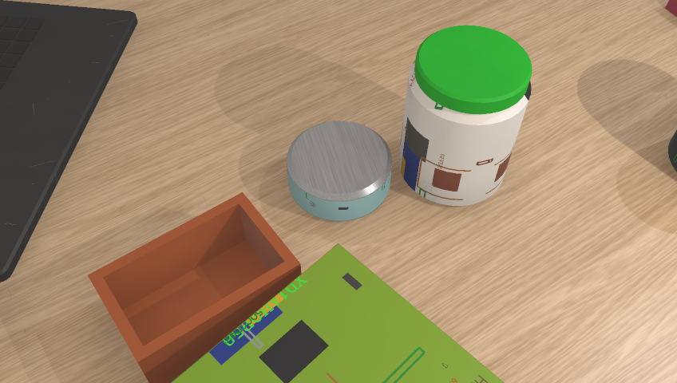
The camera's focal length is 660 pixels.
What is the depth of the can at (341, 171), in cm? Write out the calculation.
True size ≈ 8.1 cm
Endpoints: (287, 171), (390, 171)
Apparent size = 390 − 287 = 103 px
Distance = focal length × true size ÷ apparent size = 660 × 8.1 ÷ 103 = 51.9 cm
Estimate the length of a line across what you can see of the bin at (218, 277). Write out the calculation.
True size ≈ 11.9 cm
Endpoints: (121, 333), (282, 241)
Apparent size = √((282 − 121)² + (333 − 241)²) = 185 px
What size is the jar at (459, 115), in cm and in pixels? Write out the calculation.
True size ≈ 14.0 cm
Endpoints: (432, 200), (487, 28)
Apparent size = √((487 − 432)² + (200 − 28)²) = 181 px
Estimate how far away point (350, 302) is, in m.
0.421
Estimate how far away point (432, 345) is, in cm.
40.3
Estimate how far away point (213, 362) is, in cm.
39.5
